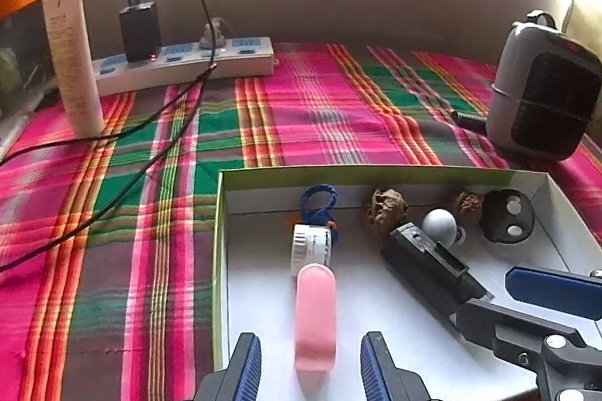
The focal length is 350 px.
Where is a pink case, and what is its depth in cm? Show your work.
Location: (314, 312)
Endpoints: (315, 264), (315, 371)
Size in pixels = 371 - 264 = 107 px
True size: about 4.8 cm
Depth = focal length * true size / size in pixels = 350 * 4.8 / 107 = 15.7 cm
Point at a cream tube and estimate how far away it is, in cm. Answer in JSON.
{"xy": [63, 10], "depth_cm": 17.7}
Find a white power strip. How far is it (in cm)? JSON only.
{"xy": [244, 56], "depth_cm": 33.4}
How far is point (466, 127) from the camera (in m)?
0.319
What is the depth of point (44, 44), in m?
0.340
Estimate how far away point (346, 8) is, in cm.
45.9
